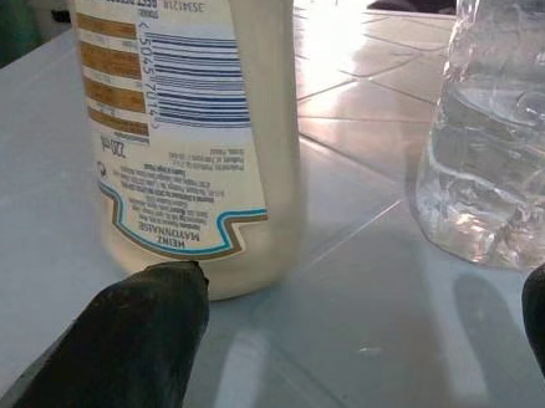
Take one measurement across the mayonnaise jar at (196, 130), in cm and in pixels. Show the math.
Physical size ≈ 4.9 cm
Opposite edges: (91, 132), (296, 129)
Size in the image = sqrt((296 - 91)^2 + (132 - 129)^2) = 205 px
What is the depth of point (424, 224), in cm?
18.1
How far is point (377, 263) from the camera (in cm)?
16.8
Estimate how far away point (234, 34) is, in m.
0.100
